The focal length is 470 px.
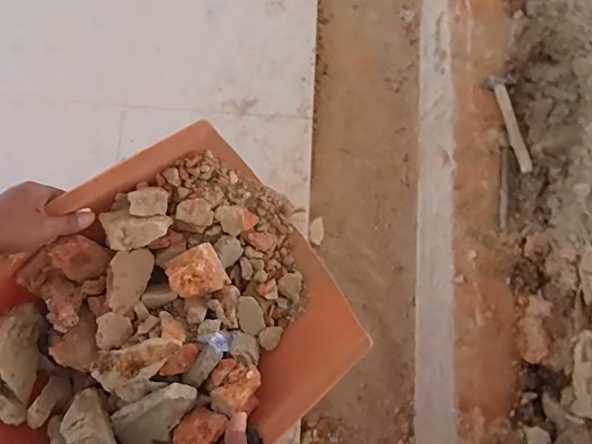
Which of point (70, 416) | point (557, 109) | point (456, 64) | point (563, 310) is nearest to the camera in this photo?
point (70, 416)

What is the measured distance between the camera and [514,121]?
1291mm

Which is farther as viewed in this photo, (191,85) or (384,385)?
(191,85)

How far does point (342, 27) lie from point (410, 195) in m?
0.621

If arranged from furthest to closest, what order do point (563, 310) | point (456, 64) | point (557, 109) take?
1. point (456, 64)
2. point (557, 109)
3. point (563, 310)

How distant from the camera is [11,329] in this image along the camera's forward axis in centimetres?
50.4

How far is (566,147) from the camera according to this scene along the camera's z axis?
119.6 centimetres

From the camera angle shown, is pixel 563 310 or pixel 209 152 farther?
pixel 563 310

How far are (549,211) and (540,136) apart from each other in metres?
0.197

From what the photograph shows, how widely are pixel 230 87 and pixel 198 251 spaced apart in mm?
1123

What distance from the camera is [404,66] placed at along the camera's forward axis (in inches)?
64.25

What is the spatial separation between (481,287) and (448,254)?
0.112 metres

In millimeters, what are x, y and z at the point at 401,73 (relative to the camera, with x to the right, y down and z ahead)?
(335, -482, 1625)

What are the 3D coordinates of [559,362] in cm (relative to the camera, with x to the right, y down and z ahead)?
(55.4, 30.2, 107.5)

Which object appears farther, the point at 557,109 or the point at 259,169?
the point at 259,169

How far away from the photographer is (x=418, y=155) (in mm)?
1537

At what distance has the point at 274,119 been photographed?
4.942ft

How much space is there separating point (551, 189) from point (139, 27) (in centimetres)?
128.4

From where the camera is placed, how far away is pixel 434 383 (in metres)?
1.226

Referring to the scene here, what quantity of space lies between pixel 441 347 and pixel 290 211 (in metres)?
0.789

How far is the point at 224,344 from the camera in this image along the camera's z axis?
52.1 centimetres

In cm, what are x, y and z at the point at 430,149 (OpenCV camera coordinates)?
(37.6, -20.6, 142.2)

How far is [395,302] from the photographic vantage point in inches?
54.78
